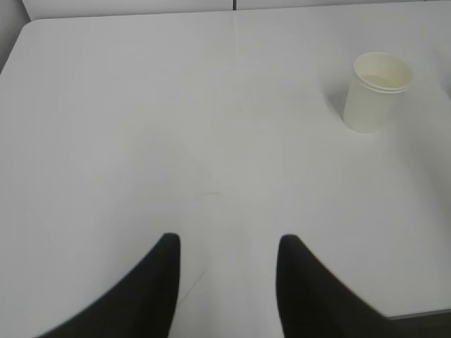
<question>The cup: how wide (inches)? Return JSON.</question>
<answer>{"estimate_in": 2.4}</answer>
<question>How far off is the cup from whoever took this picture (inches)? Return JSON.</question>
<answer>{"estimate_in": 18.3}</answer>
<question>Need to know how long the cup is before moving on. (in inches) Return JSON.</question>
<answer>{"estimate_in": 4.1}</answer>
